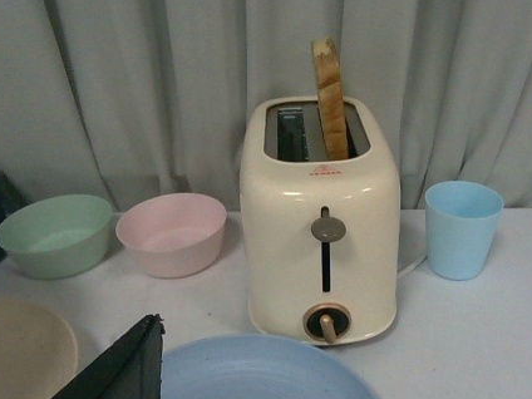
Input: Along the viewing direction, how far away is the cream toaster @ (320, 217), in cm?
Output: 35.4 cm
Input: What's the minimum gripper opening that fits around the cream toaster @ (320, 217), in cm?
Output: 12.0 cm
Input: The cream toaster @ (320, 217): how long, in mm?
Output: 193 mm
